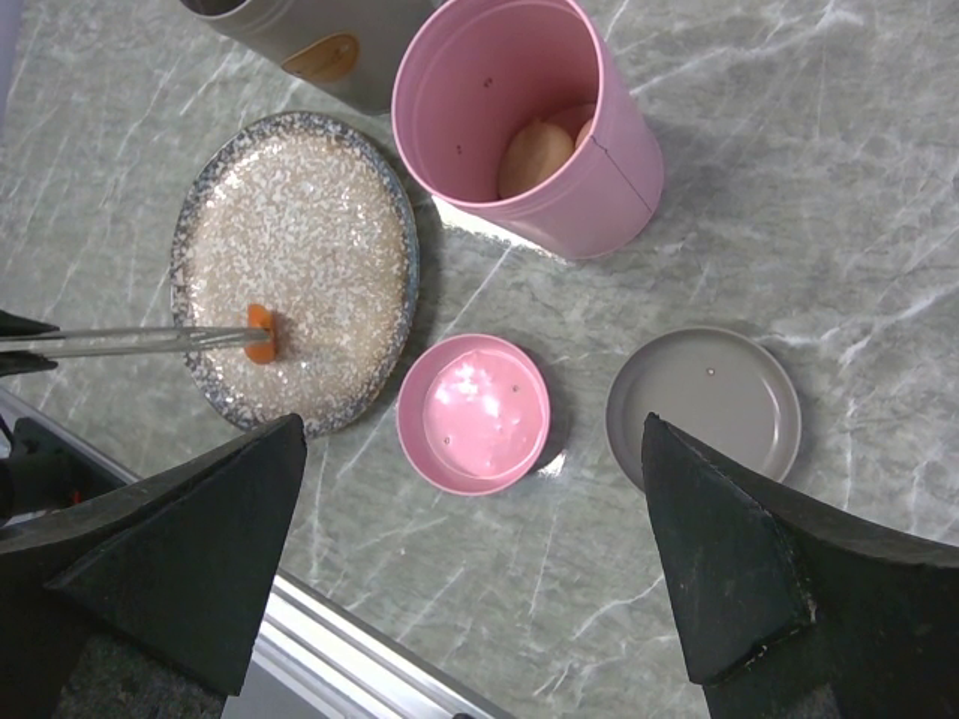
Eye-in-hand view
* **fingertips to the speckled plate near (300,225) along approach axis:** 13 inches
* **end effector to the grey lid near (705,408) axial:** 5 inches
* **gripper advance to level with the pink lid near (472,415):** 6 inches
